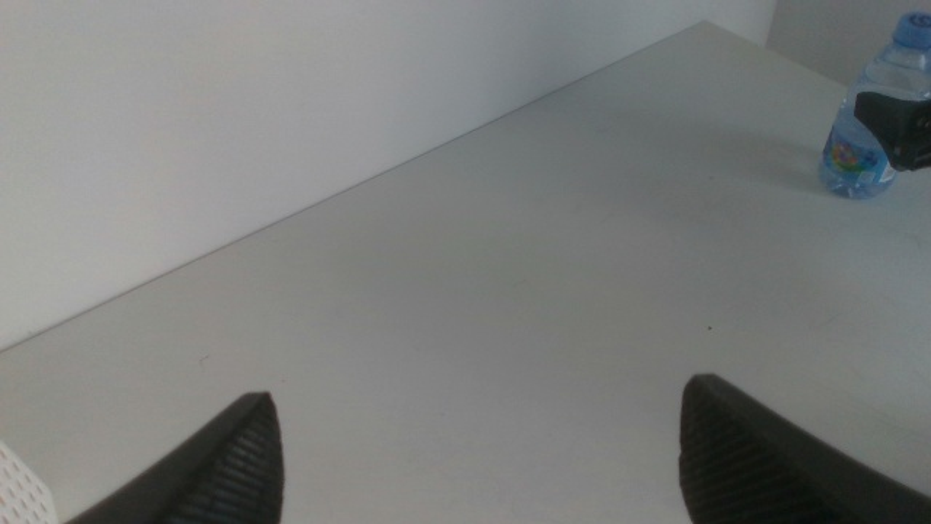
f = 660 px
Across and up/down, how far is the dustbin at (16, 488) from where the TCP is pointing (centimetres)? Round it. Left by 29 cm, down by 21 cm.
